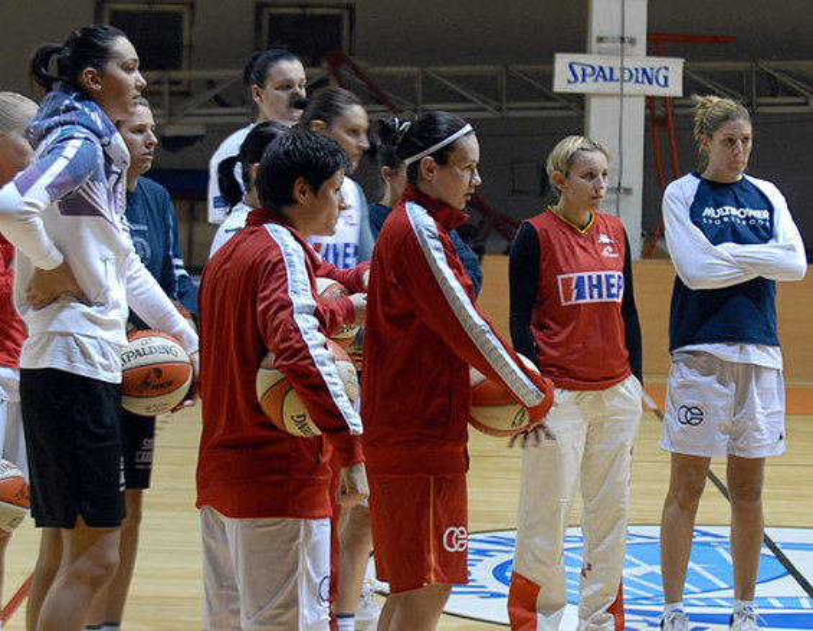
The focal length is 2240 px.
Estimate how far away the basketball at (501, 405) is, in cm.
525.0
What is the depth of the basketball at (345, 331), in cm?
574.6
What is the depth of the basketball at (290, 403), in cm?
442.6
